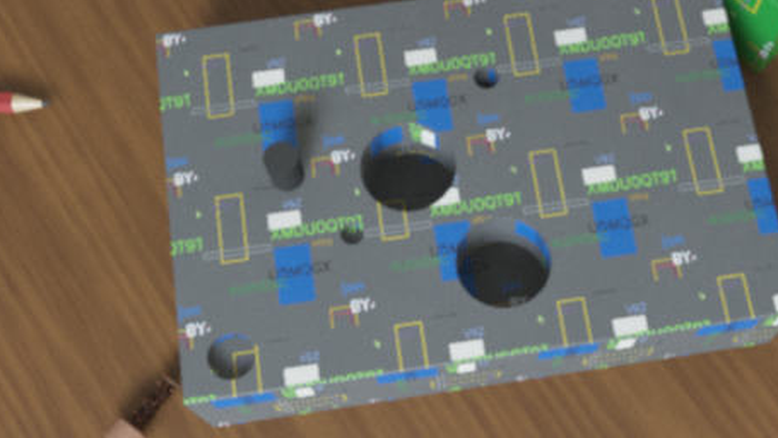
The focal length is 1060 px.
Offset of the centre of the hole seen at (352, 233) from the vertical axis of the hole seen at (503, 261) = 50 mm
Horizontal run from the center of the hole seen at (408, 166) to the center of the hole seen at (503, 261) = 45 mm
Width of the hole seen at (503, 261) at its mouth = 31 mm
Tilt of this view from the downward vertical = 22 degrees
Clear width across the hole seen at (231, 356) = 15 mm
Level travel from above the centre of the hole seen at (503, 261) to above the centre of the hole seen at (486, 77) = 66 mm
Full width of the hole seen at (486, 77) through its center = 9 mm
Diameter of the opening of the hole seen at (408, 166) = 32 mm
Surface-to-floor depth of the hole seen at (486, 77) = 11 mm
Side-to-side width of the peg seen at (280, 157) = 11 mm
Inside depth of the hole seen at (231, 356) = 5 mm
